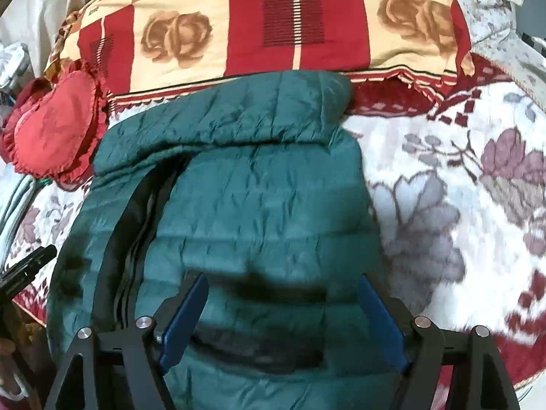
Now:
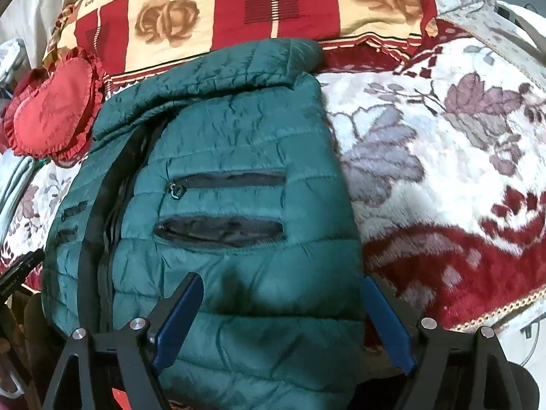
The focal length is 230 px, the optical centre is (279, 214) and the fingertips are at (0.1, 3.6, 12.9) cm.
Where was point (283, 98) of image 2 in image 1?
[317, 166]
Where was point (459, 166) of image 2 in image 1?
[496, 253]
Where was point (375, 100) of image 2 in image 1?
[416, 164]
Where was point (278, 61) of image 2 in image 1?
[310, 110]
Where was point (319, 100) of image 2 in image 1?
[360, 172]
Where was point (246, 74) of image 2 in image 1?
[272, 128]
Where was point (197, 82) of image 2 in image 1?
[211, 129]
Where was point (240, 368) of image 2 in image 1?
out of view
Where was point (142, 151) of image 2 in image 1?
[149, 215]
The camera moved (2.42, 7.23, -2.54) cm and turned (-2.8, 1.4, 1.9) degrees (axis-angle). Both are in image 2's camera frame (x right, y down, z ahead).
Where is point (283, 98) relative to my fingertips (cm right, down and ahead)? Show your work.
Match in image 1: (317, 166)
Lens distortion: too large to triangulate
Depth: about 22.6 cm
Right of the camera: about 0.4 cm
Down from the camera: about -12.6 cm
Offset = (right, down, depth) - fingertips = (0.4, -12.6, 22.6) - (0.1, 3.6, 12.9) = (0.3, -16.2, 9.7) cm
Between the fingers? no
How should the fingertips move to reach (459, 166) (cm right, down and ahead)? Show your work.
Match in image 1: (496, 253)
Lens distortion: too large to triangulate
Depth: about 17.4 cm
Right of the camera: about 18.1 cm
Down from the camera: about -4.8 cm
Offset = (right, down, depth) - fingertips = (18.1, -4.8, 17.4) - (0.1, 3.6, 12.9) = (18.0, -8.4, 4.5) cm
Between the fingers? no
